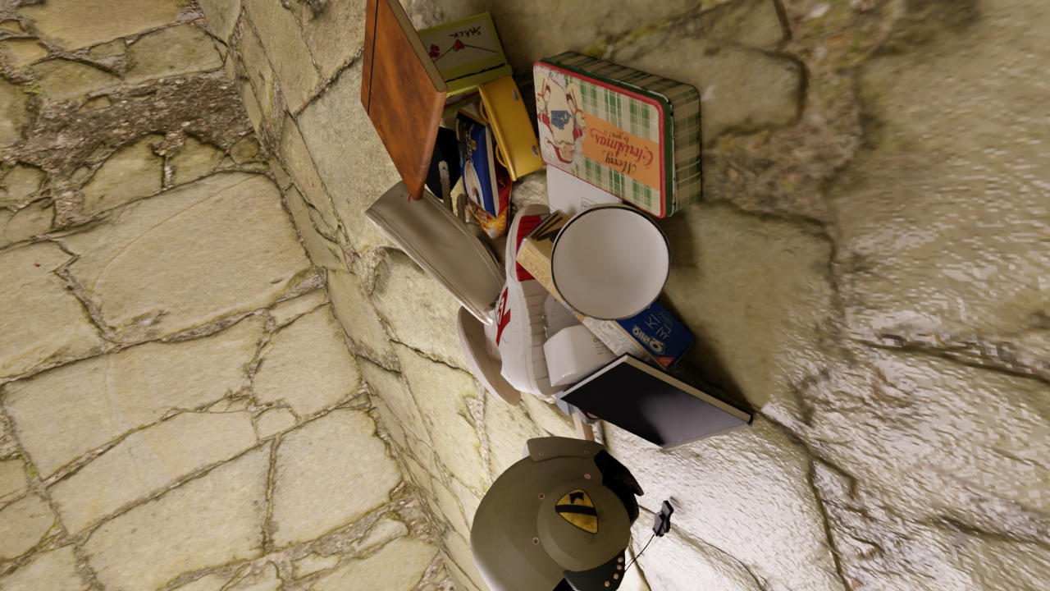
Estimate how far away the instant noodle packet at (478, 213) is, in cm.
105.7
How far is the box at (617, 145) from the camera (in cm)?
72.3
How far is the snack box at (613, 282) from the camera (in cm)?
81.6
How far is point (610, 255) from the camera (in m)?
0.71
